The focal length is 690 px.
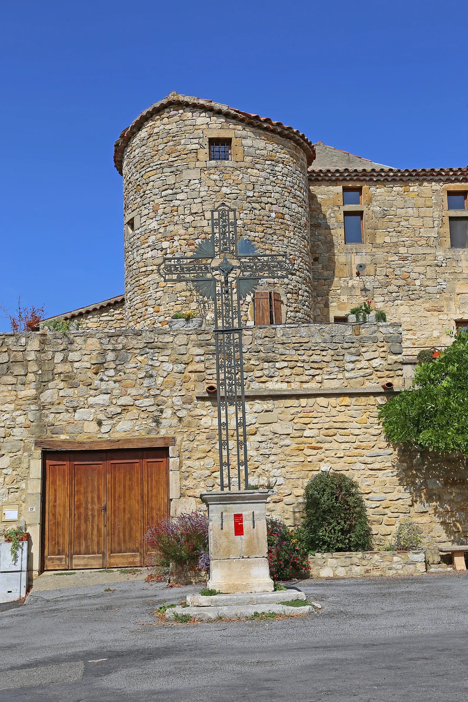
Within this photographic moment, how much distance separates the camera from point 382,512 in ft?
37.8

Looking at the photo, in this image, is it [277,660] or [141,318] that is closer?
[277,660]

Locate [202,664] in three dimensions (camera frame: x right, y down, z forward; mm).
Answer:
(-241, 2425, 5297)

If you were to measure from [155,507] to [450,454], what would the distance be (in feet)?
16.8

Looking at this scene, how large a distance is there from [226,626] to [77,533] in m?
5.43

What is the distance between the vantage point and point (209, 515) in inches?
307

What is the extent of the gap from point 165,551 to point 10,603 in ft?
8.44

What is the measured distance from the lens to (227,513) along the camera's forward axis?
7832mm

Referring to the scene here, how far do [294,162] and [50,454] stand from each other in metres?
9.70

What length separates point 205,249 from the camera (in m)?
8.93

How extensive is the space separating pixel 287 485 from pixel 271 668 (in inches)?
254

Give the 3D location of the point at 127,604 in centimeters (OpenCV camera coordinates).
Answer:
(-135, 323, 876)

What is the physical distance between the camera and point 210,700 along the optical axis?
4438 millimetres

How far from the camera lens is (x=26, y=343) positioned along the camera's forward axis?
1177 cm

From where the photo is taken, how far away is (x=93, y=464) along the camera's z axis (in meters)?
11.7

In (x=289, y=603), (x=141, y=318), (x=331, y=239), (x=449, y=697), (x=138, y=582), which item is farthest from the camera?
(x=331, y=239)

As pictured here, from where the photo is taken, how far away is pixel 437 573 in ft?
33.6

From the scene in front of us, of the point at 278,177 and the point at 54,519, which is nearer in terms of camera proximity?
the point at 54,519

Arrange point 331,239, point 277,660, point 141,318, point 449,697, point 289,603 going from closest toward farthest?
1. point 449,697
2. point 277,660
3. point 289,603
4. point 141,318
5. point 331,239

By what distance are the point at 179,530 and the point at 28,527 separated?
2.87 m

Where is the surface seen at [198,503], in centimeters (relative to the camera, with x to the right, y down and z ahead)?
(-59, 254, 1141)

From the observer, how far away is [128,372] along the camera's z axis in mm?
11781

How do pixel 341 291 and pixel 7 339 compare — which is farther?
pixel 341 291
